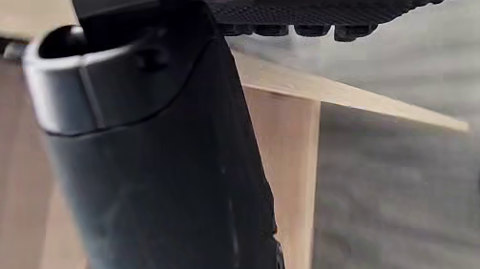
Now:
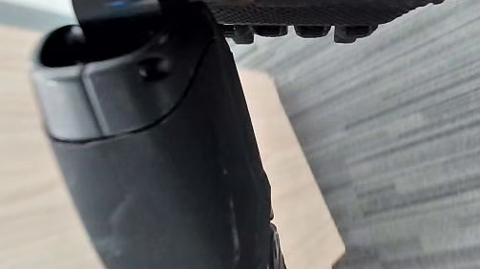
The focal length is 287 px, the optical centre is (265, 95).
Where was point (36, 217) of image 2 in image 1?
hidden
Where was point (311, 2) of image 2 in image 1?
on the gripper
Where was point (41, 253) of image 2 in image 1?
hidden
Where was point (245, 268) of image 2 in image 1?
on the gripper
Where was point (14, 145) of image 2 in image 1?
hidden
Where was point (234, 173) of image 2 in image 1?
on the gripper
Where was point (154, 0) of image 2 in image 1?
on the gripper
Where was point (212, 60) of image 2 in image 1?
on the gripper
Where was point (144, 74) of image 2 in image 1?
on the gripper
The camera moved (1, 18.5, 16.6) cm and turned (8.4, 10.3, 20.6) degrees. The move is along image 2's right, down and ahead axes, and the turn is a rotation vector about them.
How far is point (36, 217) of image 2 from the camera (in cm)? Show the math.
In image 1: hidden, so can't triangulate
Depth by eye ~ 28.1 cm
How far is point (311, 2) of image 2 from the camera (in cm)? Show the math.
In image 1: it moves with the camera, so can't triangulate
Depth by eye ~ 6.6 cm
